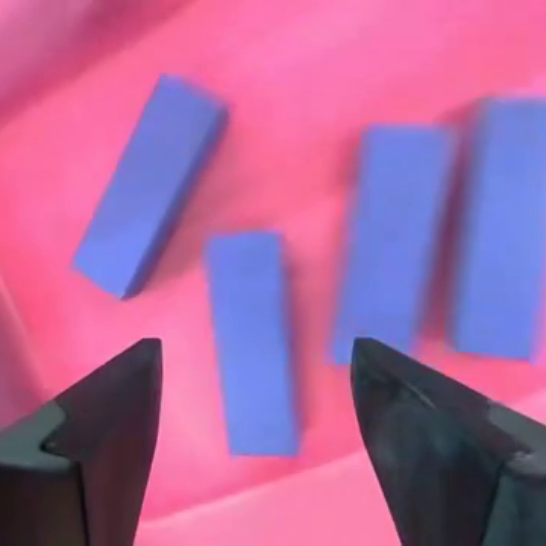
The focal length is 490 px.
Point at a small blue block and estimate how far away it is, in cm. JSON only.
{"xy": [522, 129], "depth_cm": 13.6}
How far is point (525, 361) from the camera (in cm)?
15.6
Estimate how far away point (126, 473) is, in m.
0.079
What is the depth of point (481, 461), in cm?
6.4
